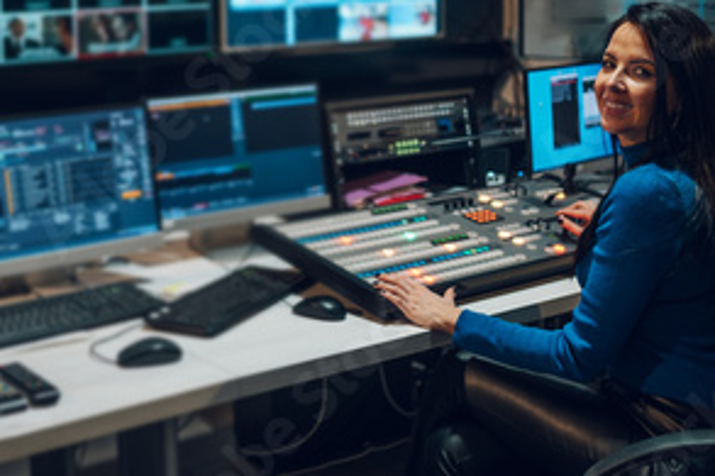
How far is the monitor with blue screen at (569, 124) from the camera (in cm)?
287.9
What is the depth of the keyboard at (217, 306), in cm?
227.9
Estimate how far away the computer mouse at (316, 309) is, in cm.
220.3
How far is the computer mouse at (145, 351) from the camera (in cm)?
199.4
